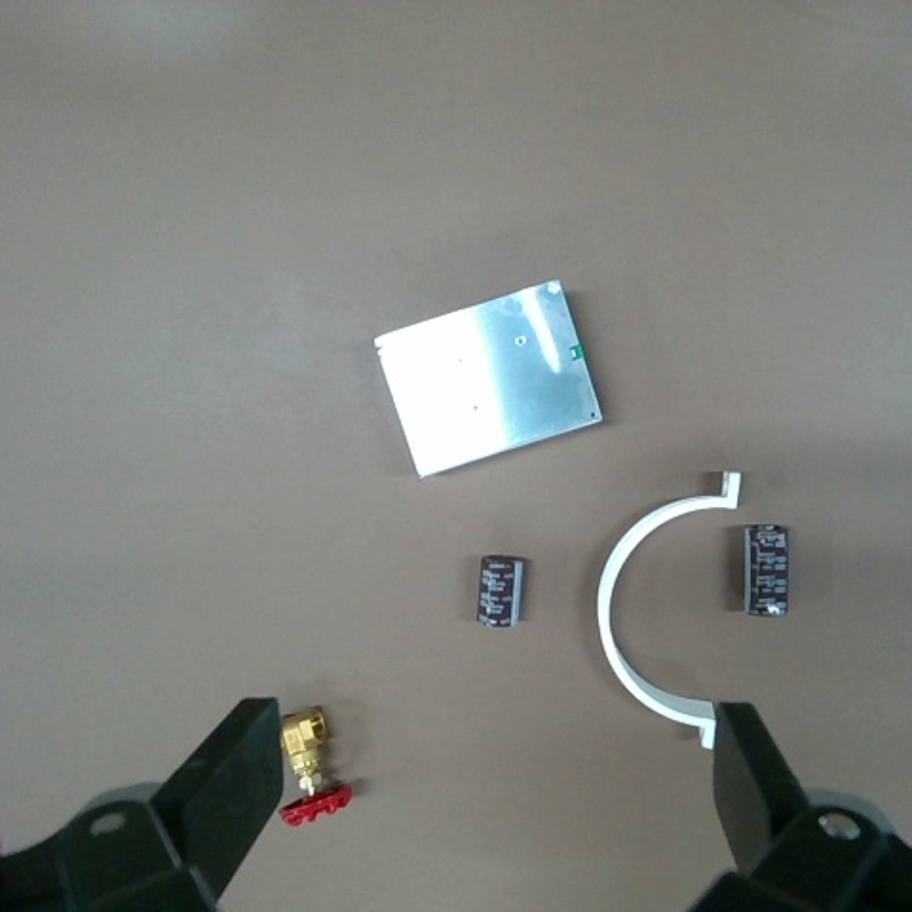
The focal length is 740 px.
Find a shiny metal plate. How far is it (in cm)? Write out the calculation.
Location: (489, 379)
Edge pixels: (395, 407), (582, 349)
Span in pixels = √((582 - 395)² + (407 - 349)²) = 196 px
Real span ≈ 13.1 cm
Depth = focal length · real span / span in pixels = 740 · 13.1 / 196 = 49.5 cm
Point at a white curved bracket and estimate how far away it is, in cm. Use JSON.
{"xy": [686, 711], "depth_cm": 52.9}
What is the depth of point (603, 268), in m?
0.526
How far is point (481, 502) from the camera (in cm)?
54.0
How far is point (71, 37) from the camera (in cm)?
51.9
